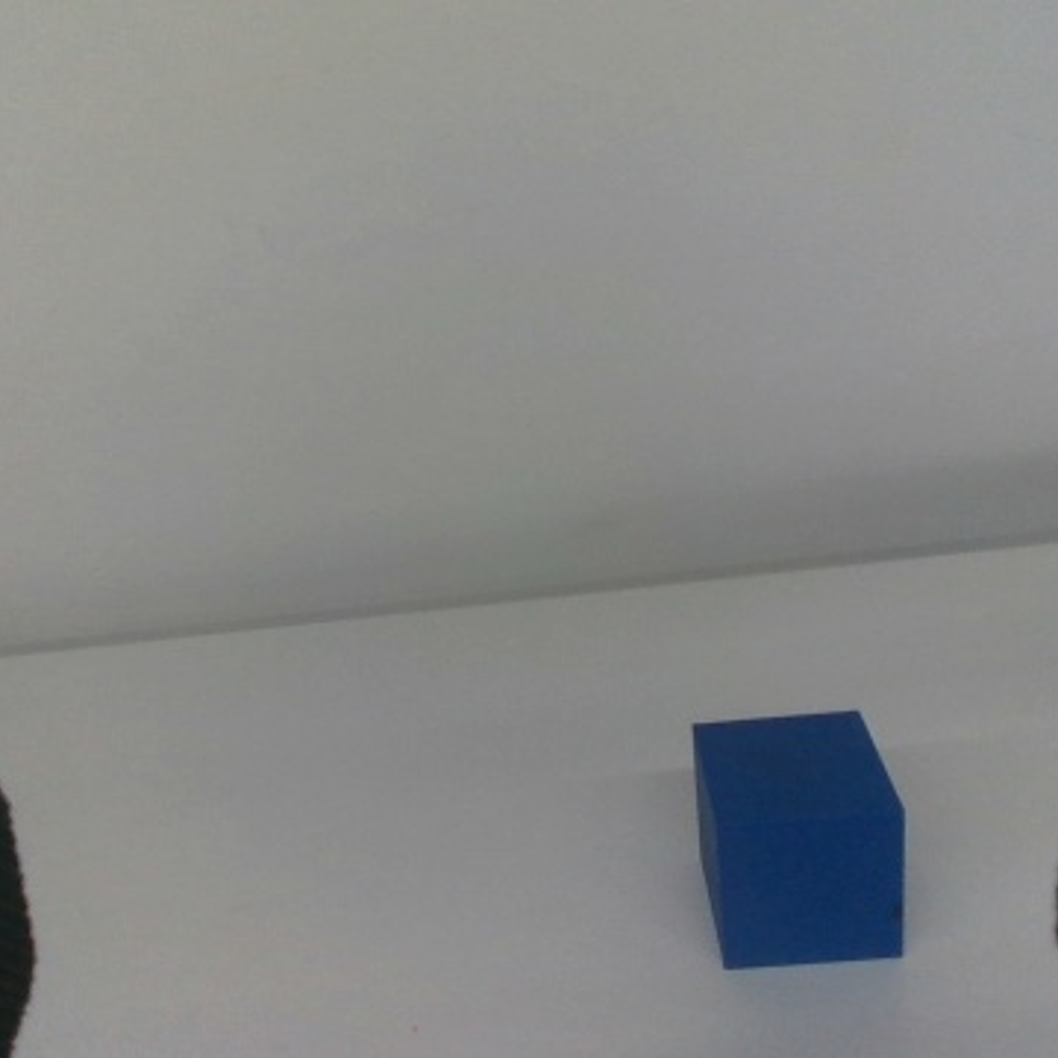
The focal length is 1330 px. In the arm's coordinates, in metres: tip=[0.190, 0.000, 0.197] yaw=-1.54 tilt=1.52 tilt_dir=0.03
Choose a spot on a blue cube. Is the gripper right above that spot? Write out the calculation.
Blue cube: pixel (800, 839)
Where the gripper would land: below the picture
Error right in the picture ≈ 0.067 m
Error up in the picture ≈ 0.189 m
Picture right, in the arm's axes = (cos(yaw), sin(yaw)) = (cos(-1.54), sin(-1.54)) = (0.031, -1.000)
Picture up, in the arm's axes = (-sin(yaw), cos(yaw)) = (1.000, 0.031)
Move = error right · picture right + error up · picture up = 0.067 · (0.031, -1.000) + 0.189 · (1.000, 0.031) = (0.191, -0.061) m
Goal = tip + move = (0.190, 0.000) + (0.191, -0.061) = (0.381, -0.061) m
Length of the move = √(0.191² + (-0.061)²) = 0.201 m
Lined up (within 0.02 m)? 0.201 ≥ 0.02, so no
